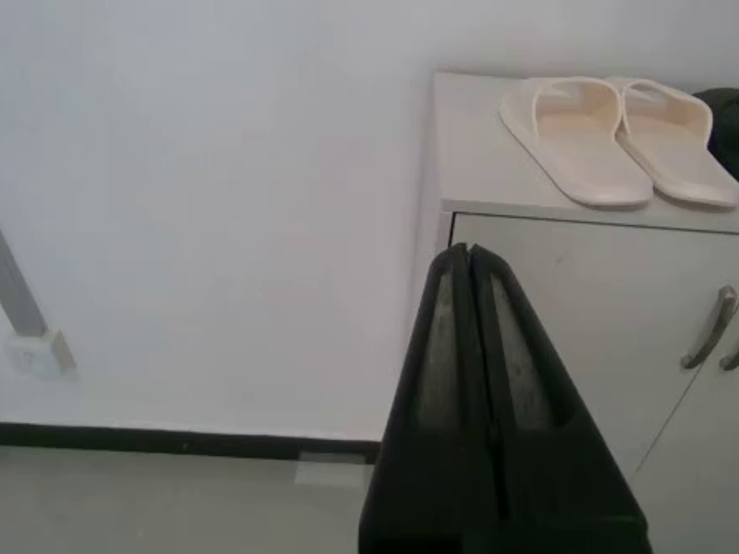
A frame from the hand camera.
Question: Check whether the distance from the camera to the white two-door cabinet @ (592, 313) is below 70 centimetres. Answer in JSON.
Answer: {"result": true}

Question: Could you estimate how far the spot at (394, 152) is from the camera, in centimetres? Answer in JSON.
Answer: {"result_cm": 52.0}

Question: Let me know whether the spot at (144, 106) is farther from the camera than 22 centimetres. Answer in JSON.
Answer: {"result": true}

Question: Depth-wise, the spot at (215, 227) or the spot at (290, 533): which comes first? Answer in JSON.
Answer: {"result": "spot at (215, 227)"}

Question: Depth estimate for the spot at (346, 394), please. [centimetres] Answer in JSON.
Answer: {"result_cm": 73.1}

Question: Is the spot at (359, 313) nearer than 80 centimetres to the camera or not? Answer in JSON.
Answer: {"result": true}

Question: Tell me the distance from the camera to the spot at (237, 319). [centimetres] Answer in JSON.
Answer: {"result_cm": 65.9}

